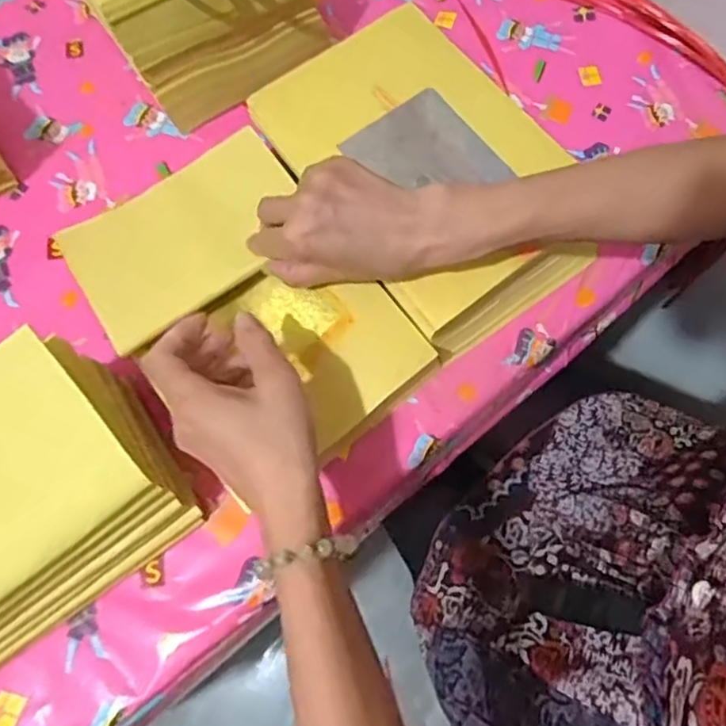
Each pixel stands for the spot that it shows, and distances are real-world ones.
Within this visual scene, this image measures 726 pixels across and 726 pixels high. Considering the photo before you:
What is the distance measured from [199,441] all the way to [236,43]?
332 mm

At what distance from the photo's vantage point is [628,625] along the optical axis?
430 mm

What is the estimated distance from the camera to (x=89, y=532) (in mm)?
390

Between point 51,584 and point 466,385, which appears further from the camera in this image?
point 466,385

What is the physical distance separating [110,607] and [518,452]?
38.5 centimetres

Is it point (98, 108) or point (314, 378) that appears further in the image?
point (98, 108)

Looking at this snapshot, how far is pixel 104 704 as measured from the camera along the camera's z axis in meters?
0.447

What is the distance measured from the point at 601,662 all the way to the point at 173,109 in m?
0.536

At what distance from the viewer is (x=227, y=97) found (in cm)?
53.9

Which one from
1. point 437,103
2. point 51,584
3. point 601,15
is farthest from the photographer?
point 601,15

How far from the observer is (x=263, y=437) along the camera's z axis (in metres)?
0.350

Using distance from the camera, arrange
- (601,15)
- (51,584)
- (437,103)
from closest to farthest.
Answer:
(51,584), (437,103), (601,15)

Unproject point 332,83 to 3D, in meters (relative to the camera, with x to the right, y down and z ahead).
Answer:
(-0.023, -0.214, 0.461)

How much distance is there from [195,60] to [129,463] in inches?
12.46

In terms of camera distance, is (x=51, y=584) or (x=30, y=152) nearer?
(x=51, y=584)

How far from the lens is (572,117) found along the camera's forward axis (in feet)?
1.708

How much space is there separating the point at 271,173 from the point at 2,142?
255 millimetres

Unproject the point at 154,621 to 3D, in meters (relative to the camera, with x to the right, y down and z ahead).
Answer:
(-0.130, 0.162, 0.453)

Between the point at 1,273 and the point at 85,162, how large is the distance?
11.2cm

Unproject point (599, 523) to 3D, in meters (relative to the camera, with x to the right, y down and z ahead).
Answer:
(0.209, 0.138, 0.554)

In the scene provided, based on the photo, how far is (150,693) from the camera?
45.0cm

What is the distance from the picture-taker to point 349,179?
0.371 m

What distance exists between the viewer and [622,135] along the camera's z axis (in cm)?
51.2
